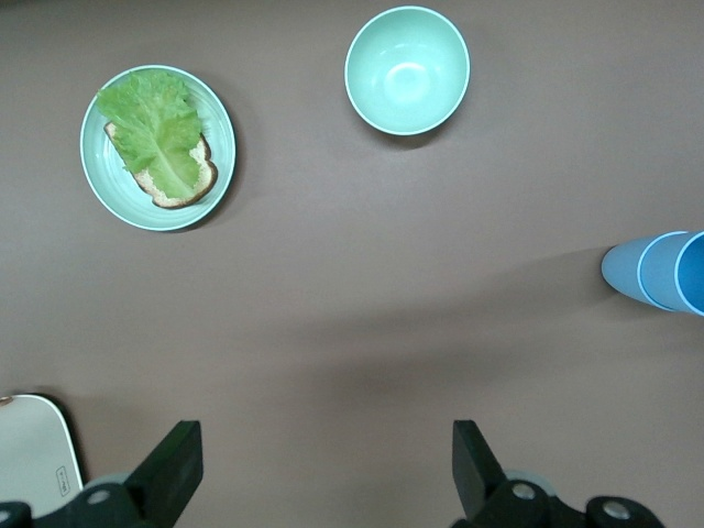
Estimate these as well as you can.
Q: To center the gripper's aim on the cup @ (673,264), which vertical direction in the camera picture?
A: Up
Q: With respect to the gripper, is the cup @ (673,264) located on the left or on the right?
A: Right
